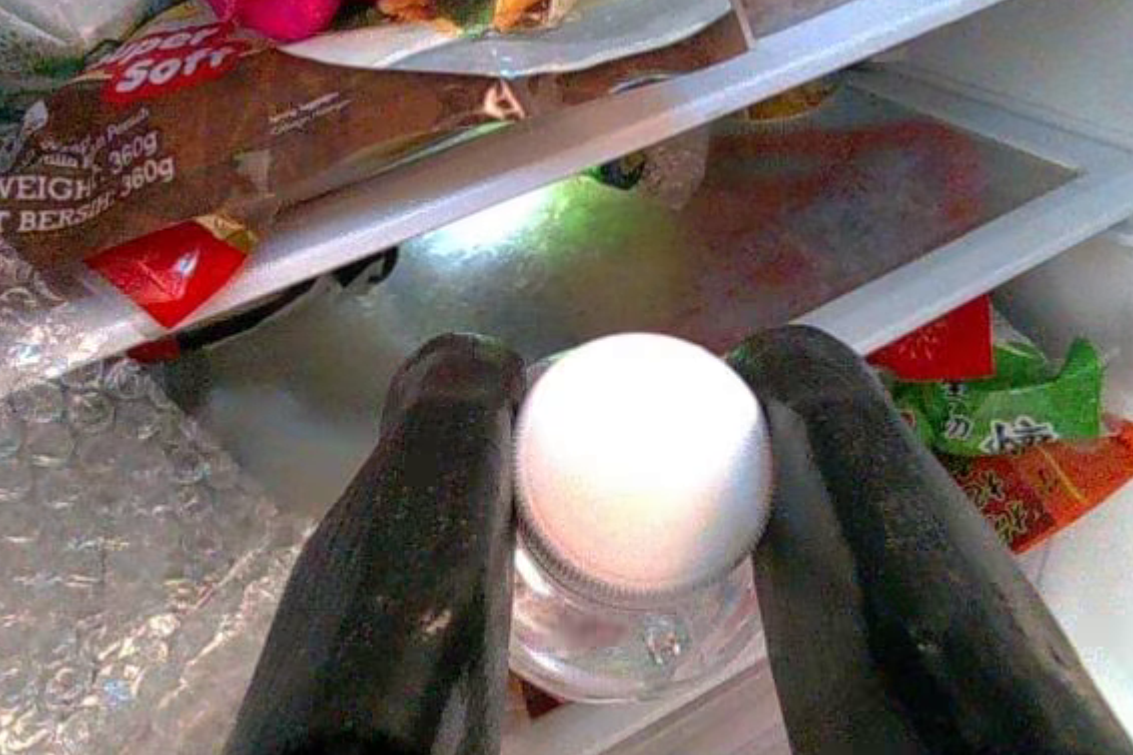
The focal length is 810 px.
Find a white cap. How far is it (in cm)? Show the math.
Position in the image: (641, 437)
Edge pixels: (644, 335), (644, 601)
Span in the image = 601 - 335 = 266 px
Physical span ~ 2.7 cm
Depth = focal length * physical span / span in the image = 810 * 2.7 / 266 = 8.2 cm
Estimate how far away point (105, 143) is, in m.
0.207
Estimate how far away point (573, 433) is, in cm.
8.3
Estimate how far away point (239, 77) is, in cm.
20.1
